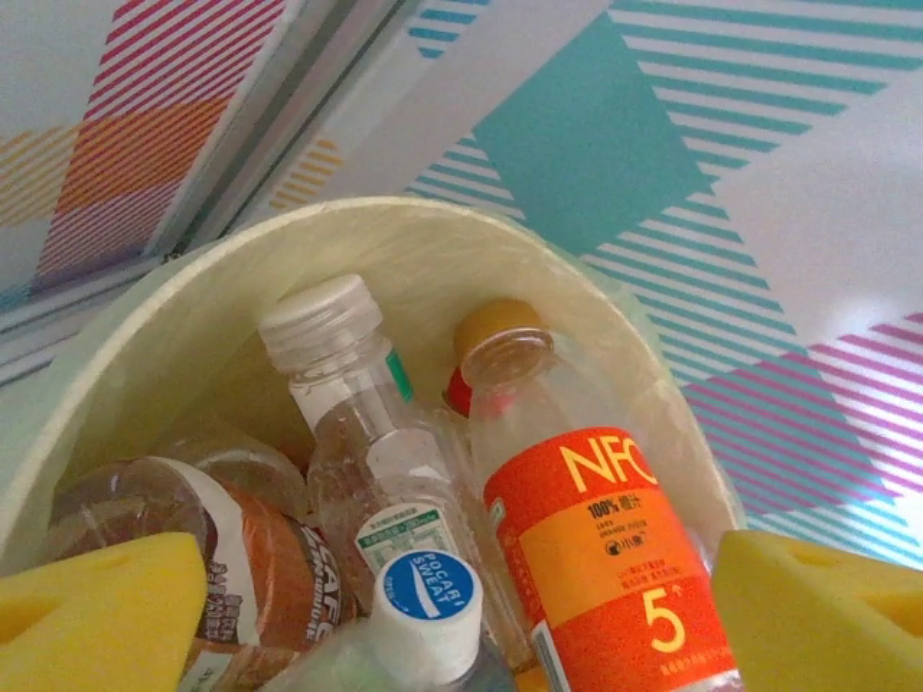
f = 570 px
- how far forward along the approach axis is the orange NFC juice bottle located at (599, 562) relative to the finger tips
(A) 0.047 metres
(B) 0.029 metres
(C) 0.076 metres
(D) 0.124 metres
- (A)
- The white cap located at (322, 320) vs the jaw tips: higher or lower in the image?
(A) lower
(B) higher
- (B)
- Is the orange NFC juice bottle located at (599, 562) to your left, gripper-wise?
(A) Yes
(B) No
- (B)
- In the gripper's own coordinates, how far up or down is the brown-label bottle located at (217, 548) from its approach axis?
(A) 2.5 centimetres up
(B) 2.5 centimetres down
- (B)
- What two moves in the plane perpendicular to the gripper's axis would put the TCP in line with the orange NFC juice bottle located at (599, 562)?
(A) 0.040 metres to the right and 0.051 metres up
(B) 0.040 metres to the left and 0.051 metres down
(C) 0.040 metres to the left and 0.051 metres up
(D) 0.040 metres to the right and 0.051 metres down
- (D)
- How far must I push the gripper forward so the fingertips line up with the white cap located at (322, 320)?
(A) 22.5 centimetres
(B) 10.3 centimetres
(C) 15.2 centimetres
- (B)
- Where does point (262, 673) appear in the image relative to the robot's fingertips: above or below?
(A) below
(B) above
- (A)
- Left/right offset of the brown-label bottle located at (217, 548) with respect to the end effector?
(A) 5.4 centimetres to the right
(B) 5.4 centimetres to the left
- (B)
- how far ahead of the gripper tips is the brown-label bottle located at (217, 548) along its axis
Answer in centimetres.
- 2.7 centimetres
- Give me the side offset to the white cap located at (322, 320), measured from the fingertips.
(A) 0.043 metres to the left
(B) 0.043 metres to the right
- (A)
